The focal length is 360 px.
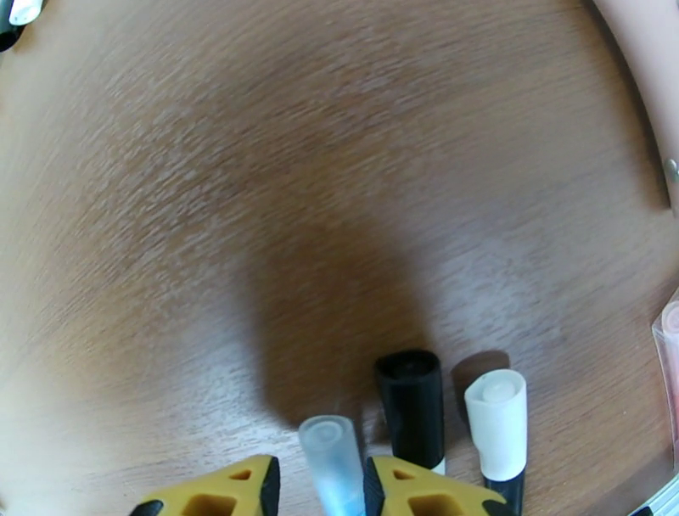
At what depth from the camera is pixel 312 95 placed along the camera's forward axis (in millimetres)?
73

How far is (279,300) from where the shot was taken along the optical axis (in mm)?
89

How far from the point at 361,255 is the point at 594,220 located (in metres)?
0.07

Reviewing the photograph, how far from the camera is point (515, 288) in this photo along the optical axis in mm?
82

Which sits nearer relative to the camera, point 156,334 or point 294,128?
point 294,128

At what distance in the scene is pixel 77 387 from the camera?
109mm

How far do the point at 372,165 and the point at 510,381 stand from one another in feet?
0.21

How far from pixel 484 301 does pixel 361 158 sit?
4.6 cm

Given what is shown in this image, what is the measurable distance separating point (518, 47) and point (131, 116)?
10.3 centimetres

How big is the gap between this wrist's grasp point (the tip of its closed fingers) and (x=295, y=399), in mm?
22

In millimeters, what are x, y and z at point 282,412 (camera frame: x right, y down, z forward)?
(-14, 37, 99)

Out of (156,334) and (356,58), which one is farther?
(156,334)

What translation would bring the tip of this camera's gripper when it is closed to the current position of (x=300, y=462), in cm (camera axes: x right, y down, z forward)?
(-1.2, 0.9, 1.5)

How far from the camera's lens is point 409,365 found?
0.278 ft

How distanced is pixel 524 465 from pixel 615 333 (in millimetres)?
50

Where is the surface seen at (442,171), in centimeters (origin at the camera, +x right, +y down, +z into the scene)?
(2.5, -2.5, 7.6)

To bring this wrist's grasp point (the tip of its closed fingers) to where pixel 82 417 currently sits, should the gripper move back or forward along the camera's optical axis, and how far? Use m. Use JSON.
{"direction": "forward", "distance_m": 0.025}

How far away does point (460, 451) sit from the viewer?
0.322 ft

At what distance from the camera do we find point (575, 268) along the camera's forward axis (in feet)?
0.26

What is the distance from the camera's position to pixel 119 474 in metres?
0.12

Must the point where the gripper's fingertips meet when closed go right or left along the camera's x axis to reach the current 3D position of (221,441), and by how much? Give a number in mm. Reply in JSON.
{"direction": "left", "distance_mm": 39}

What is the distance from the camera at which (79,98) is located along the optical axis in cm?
7.6

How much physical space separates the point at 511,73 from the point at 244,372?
10.6cm

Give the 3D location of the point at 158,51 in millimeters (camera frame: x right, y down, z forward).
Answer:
(-47, -63, 72)

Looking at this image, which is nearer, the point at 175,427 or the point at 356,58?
the point at 356,58
